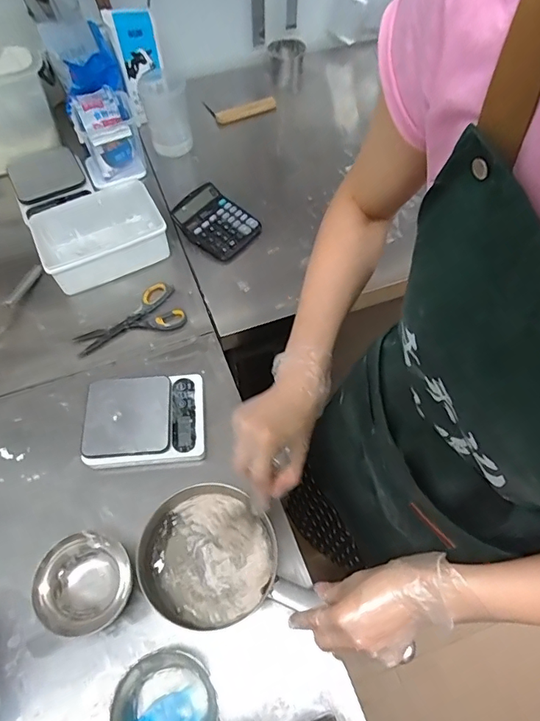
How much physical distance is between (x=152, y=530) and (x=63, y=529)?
5.82 inches

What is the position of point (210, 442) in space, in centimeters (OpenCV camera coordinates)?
(-8.8, 12.3, 65.7)

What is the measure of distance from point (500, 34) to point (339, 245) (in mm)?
240

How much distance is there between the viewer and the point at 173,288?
80.7 cm

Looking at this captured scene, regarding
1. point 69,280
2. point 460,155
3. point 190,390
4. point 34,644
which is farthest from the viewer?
point 69,280

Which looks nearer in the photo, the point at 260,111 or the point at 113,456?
the point at 113,456

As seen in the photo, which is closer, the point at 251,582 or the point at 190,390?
the point at 251,582

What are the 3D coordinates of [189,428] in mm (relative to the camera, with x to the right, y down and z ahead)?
(-118, 101, 647)

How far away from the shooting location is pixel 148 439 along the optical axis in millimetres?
613

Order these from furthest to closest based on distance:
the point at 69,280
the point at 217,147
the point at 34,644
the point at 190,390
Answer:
the point at 217,147
the point at 69,280
the point at 190,390
the point at 34,644

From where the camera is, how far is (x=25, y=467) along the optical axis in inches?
24.66

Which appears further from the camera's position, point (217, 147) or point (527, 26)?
point (217, 147)

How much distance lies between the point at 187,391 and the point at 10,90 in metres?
0.683

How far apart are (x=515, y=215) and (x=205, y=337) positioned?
55.7 centimetres

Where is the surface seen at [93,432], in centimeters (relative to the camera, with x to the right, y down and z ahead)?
(-24.9, 10.3, 62.1)

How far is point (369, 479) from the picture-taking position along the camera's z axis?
0.609 metres

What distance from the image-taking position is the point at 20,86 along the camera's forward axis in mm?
870

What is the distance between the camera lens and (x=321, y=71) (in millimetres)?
1188

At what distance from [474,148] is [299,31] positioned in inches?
43.84

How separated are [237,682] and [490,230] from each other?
0.543 m

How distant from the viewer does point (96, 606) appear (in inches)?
19.92

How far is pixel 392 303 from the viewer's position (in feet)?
2.883

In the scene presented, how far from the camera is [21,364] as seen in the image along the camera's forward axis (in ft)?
2.355
